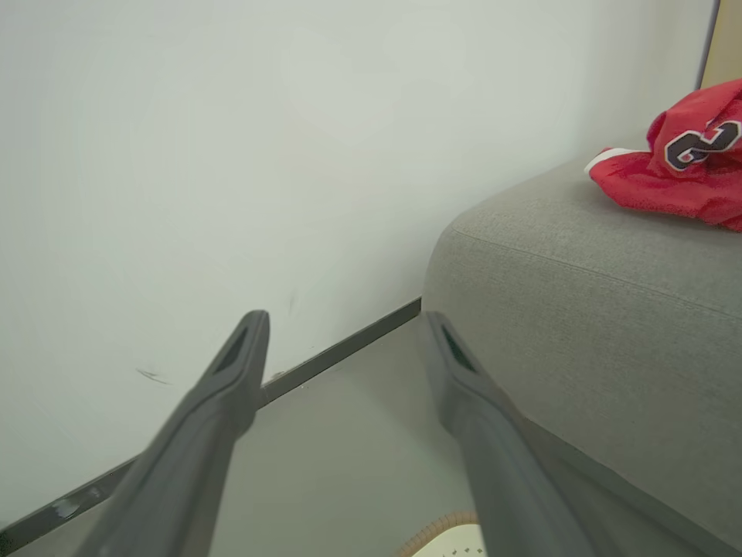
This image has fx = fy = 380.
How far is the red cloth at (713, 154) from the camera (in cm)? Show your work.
Actual span ≈ 13.8 cm
Opposite edges: (707, 222), (721, 83)
Span in the image = √((721 − 707)² + (222 − 83)²) = 140 px
Distance from the camera = focal length × actual span ÷ span in the image = 380 × 13.8 ÷ 140 = 37.5 cm
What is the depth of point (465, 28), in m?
0.731
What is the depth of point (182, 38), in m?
0.484
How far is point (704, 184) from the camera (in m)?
0.363
